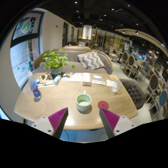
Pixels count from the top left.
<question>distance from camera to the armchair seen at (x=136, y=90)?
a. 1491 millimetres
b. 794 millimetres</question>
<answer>b.</answer>
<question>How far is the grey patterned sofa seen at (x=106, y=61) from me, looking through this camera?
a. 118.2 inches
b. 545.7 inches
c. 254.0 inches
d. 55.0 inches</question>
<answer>d.</answer>
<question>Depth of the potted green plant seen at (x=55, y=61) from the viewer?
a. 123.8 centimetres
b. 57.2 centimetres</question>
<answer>b.</answer>
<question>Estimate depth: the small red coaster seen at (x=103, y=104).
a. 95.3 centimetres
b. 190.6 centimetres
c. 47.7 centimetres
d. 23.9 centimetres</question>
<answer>c.</answer>
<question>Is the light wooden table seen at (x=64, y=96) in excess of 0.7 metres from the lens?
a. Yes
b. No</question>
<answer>b.</answer>
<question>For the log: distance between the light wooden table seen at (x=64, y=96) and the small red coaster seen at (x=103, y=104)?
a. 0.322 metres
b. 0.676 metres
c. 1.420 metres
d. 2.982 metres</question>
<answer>a.</answer>
